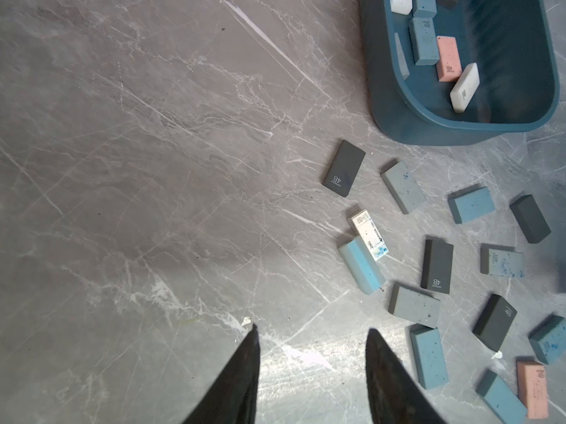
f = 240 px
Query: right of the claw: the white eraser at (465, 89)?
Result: yes
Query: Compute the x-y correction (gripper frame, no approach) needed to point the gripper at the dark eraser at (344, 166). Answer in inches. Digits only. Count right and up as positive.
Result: [1.1, 0.8]
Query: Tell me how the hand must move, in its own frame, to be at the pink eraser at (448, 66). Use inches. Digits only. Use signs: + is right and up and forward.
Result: [5.7, 3.9, 9.0]
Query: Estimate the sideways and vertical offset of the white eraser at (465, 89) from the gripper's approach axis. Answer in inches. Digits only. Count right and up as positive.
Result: [6.2, 3.1]
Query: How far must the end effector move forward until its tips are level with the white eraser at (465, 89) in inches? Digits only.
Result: 8.3
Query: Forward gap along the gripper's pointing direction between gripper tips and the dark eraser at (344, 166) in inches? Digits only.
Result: 5.9
